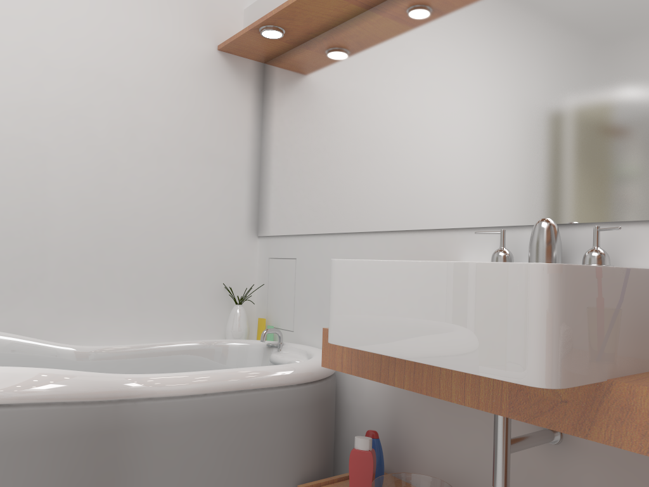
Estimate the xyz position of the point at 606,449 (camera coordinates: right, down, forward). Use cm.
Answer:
(71, 52, 141)

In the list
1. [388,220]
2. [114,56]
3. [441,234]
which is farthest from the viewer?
[114,56]

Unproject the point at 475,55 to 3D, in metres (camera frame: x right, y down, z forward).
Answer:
(0.48, -0.60, 1.80)

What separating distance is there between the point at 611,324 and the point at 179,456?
4.00ft

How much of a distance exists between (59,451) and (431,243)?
125 cm

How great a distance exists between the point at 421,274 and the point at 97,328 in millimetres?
1665

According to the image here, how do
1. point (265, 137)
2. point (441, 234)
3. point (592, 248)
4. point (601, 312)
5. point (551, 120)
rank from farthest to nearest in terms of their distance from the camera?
1. point (265, 137)
2. point (441, 234)
3. point (551, 120)
4. point (592, 248)
5. point (601, 312)

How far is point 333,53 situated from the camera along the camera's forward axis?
241 centimetres

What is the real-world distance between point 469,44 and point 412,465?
142 centimetres

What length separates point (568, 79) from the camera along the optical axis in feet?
5.04

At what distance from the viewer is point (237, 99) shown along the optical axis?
9.11 feet

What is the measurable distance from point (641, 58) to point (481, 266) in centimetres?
76

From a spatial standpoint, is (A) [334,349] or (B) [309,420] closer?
(A) [334,349]

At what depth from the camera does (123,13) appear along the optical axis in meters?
2.44

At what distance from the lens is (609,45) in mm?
1452

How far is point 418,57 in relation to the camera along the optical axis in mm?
1998

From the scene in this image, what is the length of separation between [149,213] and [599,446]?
1940 mm

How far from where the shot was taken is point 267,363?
240 cm

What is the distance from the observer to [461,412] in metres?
1.78

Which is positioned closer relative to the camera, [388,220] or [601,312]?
[601,312]

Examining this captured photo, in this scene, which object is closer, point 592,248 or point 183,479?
point 592,248

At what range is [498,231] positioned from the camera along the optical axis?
170cm

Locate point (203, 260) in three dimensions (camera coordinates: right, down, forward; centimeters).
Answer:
(-57, 8, 265)
